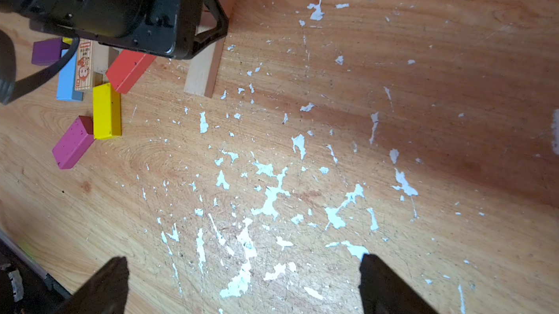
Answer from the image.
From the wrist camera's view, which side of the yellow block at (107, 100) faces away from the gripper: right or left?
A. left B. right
A
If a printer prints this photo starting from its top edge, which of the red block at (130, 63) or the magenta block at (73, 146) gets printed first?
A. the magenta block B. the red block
B
